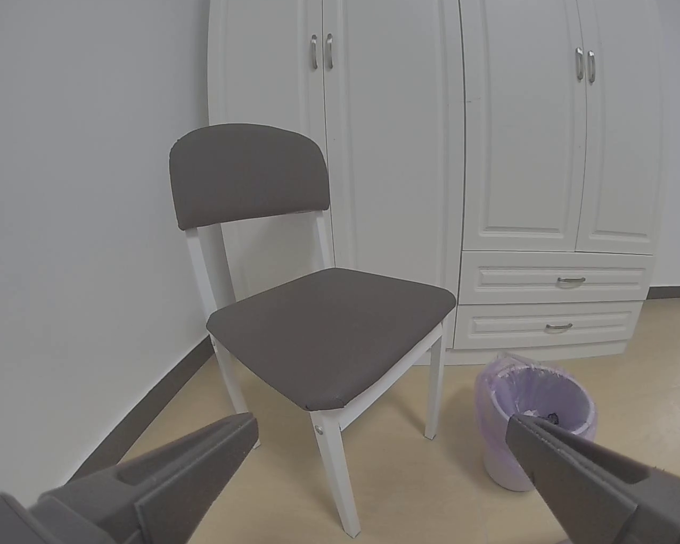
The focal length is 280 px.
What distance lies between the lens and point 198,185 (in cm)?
49.0

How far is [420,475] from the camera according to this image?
55.3 cm

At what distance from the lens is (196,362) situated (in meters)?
1.047

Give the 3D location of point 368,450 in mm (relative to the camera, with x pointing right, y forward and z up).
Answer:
(64, 648, -472)

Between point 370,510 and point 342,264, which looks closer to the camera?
point 370,510

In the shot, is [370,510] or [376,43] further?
[376,43]

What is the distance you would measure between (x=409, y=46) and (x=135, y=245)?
1.017 m

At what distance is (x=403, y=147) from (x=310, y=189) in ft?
0.973

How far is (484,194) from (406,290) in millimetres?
424

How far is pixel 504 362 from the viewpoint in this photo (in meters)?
0.592

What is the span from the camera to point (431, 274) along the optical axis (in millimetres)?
838

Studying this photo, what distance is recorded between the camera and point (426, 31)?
0.606m

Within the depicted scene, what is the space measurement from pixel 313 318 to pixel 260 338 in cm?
9.7

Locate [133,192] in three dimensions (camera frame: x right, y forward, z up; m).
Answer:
(-0.671, 0.779, 0.256)

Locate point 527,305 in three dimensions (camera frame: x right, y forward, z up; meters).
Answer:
(0.629, 0.798, -0.111)

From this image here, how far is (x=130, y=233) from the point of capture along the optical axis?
780 millimetres

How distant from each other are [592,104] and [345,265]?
94.9 cm

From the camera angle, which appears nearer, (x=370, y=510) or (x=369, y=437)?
(x=370, y=510)

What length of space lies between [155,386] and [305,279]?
0.690 metres

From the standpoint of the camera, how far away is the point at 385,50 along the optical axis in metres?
0.650

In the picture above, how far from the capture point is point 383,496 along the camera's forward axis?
20.28 inches
